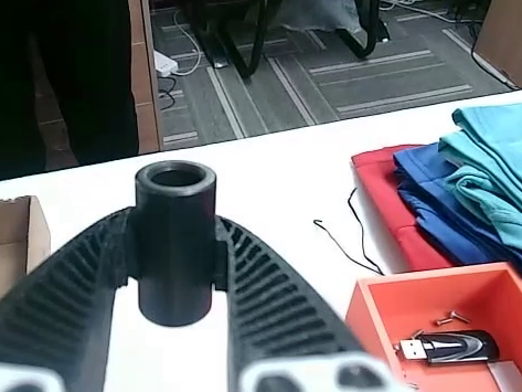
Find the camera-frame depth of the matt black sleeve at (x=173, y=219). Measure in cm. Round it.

13

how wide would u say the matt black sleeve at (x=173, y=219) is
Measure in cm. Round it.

2

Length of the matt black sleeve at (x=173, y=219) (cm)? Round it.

5

